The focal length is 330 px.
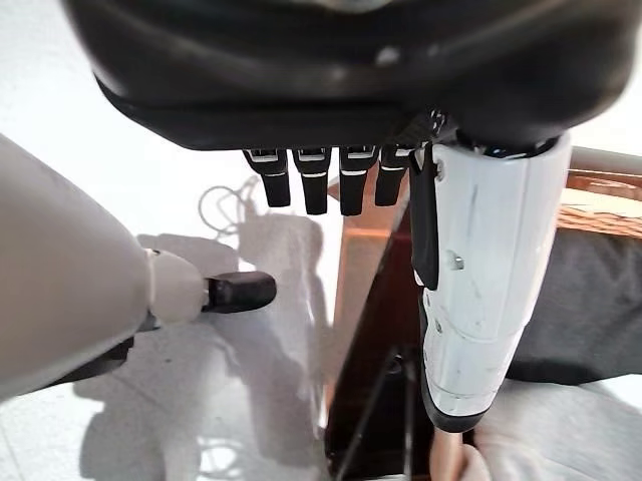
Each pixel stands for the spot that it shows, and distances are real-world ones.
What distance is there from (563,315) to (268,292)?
400mm

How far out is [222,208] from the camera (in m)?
0.541

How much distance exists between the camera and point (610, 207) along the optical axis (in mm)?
227

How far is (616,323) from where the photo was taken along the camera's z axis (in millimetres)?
207

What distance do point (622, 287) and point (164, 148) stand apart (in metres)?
0.593

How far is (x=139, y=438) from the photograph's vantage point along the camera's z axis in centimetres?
46.0

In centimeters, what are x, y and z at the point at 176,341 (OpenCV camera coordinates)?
(-23.3, 16.1, 49.1)

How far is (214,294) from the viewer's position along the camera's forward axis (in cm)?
46.9

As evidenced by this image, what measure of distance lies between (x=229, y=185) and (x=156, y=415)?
36.3 cm

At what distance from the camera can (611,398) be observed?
0.207 m

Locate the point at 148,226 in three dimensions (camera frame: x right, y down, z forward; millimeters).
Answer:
(-285, -12, 510)

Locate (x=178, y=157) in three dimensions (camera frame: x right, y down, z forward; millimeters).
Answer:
(-252, -128, 538)

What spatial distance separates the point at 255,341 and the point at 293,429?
0.493ft

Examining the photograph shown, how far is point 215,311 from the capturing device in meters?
0.488

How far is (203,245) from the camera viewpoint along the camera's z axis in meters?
0.524

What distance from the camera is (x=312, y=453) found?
512mm

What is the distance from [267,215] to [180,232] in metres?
0.140

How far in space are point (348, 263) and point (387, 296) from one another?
264mm
